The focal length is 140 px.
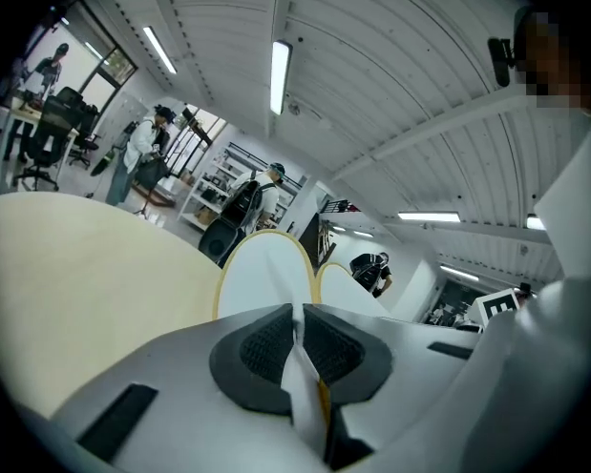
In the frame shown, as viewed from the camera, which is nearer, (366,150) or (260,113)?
(366,150)

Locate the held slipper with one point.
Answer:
(268, 272)

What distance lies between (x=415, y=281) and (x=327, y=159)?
161.43 inches

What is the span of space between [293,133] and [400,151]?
219.9cm

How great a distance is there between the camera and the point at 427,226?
2255 mm

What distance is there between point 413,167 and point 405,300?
347.5 cm

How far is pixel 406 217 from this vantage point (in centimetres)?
235.1

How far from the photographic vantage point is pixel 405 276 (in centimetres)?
359.2

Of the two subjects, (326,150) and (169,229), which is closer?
(169,229)

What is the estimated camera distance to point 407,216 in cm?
229.8

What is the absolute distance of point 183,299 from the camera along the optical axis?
34.4 cm

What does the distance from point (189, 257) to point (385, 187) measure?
3403 mm

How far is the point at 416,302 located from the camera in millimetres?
3153

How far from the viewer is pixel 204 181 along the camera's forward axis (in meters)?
2.601

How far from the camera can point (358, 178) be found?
3.057m

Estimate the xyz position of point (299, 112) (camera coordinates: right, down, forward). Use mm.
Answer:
(50, -1753, 1645)

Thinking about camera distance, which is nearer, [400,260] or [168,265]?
[168,265]

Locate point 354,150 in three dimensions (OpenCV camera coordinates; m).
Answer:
(1.064, -1.556, 2.252)
